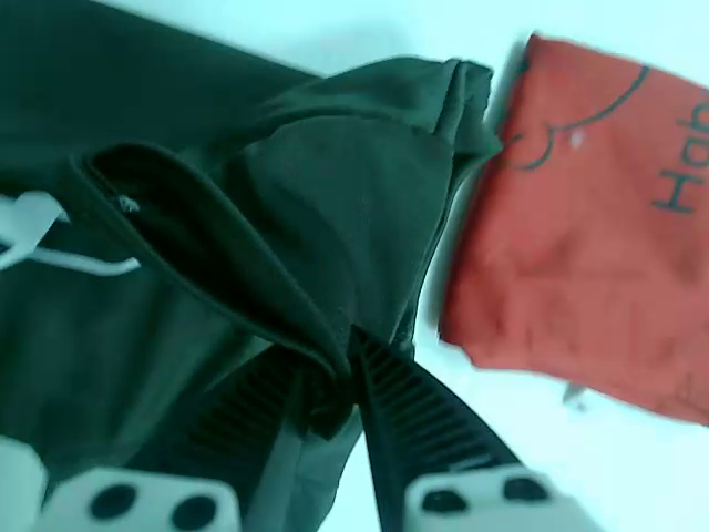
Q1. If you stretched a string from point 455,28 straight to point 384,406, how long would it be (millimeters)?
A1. around 177mm

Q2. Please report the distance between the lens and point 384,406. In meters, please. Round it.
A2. around 0.10m

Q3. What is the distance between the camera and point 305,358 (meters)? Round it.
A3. around 0.12m

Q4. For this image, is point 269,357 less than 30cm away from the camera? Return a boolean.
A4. true

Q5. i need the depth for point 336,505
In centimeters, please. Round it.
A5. around 24cm

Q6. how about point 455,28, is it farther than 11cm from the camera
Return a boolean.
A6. true

